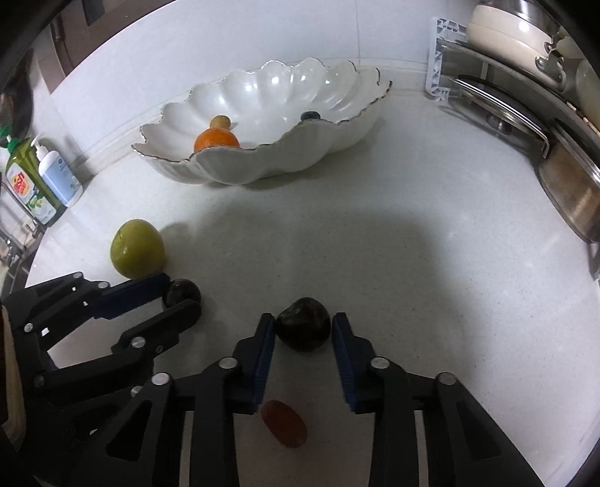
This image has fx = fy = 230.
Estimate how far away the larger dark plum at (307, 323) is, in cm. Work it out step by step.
Physical size ≈ 2.8 cm
Opposite edges: (283, 342), (326, 310)
Size in pixels = √((326 − 283)² + (342 − 310)²) = 54 px
Depth = focal length × physical size ÷ size in pixels = 230 × 2.8 ÷ 54 = 11.9 cm
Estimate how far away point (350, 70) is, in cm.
22.5
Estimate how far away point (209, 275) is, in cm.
15.9
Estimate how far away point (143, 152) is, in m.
0.165
